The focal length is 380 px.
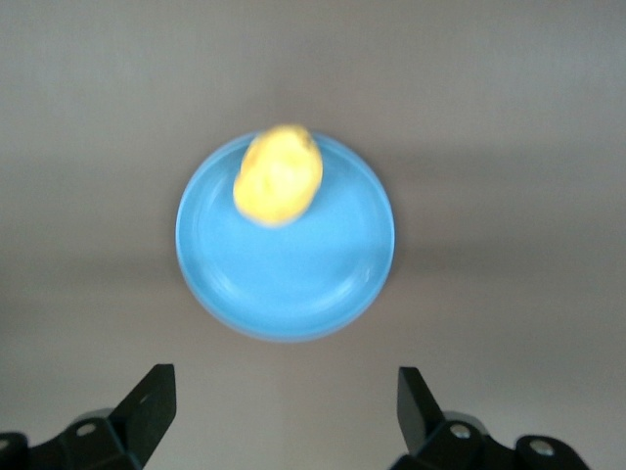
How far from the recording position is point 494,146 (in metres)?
0.341

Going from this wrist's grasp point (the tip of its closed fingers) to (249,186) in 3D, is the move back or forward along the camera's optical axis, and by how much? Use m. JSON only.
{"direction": "forward", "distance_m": 0.139}

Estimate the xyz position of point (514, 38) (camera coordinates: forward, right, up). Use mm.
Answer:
(314, 166, 166)

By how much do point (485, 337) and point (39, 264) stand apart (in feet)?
1.514

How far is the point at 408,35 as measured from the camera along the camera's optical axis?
31.2 cm

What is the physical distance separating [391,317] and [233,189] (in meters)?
0.205

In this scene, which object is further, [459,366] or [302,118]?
[459,366]

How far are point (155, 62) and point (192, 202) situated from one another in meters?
0.121

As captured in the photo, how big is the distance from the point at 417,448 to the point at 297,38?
305 millimetres

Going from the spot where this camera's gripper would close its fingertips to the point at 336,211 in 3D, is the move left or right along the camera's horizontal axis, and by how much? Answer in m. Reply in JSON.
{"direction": "right", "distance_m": 0.031}

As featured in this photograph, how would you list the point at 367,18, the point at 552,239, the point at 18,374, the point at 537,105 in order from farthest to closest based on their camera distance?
the point at 18,374
the point at 552,239
the point at 537,105
the point at 367,18

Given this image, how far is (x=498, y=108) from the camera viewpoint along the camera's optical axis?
1.085 ft

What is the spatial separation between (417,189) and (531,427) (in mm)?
323

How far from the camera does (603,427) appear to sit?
1.446 feet

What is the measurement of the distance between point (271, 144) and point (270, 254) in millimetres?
115

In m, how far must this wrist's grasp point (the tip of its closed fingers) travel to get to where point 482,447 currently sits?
0.085

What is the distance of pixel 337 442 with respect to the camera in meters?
0.441

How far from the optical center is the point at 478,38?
1.029ft

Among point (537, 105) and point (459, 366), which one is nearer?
point (537, 105)

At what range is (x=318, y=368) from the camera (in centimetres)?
41.0

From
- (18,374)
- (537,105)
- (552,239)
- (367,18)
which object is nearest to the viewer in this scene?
(367,18)

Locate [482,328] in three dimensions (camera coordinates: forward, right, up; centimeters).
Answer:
(39.8, 17.7, -9.7)

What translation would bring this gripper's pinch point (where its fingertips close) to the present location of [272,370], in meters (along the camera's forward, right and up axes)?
(0.246, -0.036, -0.086)

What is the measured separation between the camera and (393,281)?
0.380 m

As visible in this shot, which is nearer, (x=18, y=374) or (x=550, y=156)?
(x=550, y=156)

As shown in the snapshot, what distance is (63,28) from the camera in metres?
0.307

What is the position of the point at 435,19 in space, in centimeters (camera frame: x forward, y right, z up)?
(30.9, 9.9, 17.9)
